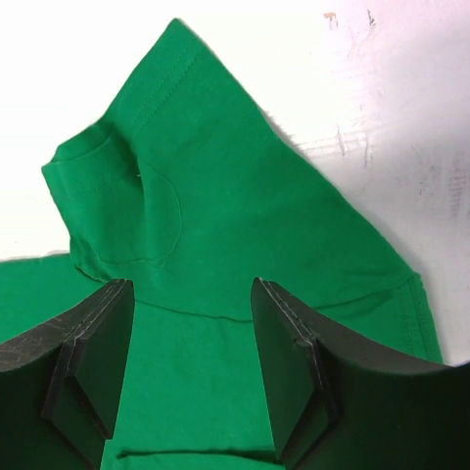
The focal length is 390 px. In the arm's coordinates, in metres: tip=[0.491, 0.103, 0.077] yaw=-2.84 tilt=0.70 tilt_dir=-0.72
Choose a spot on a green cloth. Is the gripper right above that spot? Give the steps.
Green cloth: pixel (182, 198)
Spot straight below the gripper: (238, 234)
Gap right in the picture ≈ -0.033 m
Gap up in the picture ≈ 0.018 m
Picture right, in the arm's axes = (cos(yaw), sin(yaw)) = (cos(-2.84), sin(-2.84)) = (-0.955, -0.297)
Picture up, in the arm's axes = (-sin(yaw), cos(yaw)) = (0.297, -0.955)
Move = gap right × picture right + gap up × picture up = -0.033 × (-0.955, -0.297) + 0.018 × (0.297, -0.955) = (0.037, -0.007) m
New position = tip + move = (0.491, 0.103) + (0.037, -0.007) = (0.528, 0.096) m
Distance to move = √(0.037² + (-0.007)²) = 0.038 m
Lined up (within 0.02 m)? 0.038 ≥ 0.02, so no
